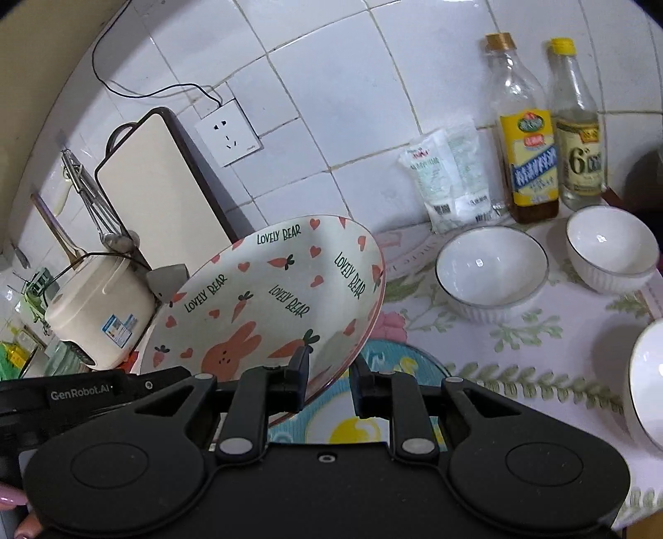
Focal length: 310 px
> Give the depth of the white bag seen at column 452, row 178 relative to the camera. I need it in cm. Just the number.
38.3
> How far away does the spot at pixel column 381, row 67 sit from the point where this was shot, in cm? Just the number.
33.0
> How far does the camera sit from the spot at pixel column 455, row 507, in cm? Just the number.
4.0
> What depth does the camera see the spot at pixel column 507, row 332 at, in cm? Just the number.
28.2
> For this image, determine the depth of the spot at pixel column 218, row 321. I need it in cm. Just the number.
23.3
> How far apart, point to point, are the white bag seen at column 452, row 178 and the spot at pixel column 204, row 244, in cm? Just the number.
44.4
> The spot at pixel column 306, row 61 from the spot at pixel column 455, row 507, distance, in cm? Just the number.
46.2
